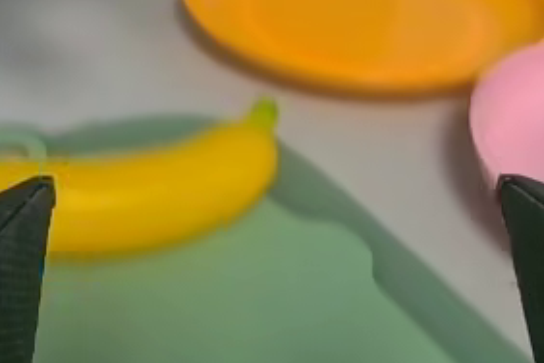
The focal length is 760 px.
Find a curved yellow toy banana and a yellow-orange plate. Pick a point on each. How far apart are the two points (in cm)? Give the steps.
Curved yellow toy banana: at (136, 201), depth ≈ 26.1 cm
Yellow-orange plate: at (363, 4), depth ≈ 42.1 cm
Gap in the image plane ≈ 14.8 cm
Depth gap = 42.1 − 26.1 = 16.0 cm
Total distance = √(gap in the image plane² + depth gap²) = √(14.8² + 16.0²) = 21.8 cm
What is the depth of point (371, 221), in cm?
28.7
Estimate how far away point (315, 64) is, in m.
0.369
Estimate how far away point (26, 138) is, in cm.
32.0
